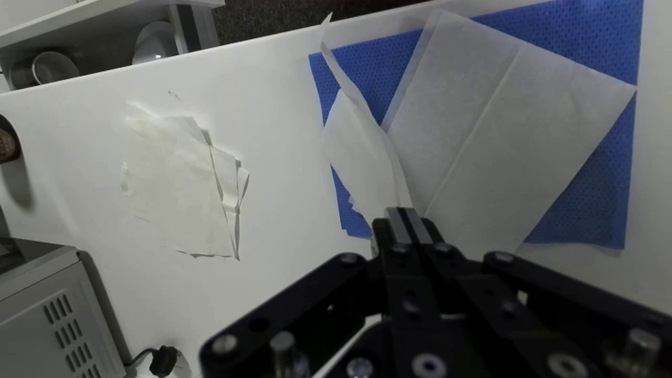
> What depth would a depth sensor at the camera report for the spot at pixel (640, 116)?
259 mm
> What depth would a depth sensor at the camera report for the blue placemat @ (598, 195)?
283 mm
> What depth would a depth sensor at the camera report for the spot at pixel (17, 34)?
631 mm
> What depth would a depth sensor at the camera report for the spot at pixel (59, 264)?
601 mm
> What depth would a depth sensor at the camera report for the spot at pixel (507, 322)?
84 mm
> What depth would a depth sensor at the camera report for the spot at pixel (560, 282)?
105 mm
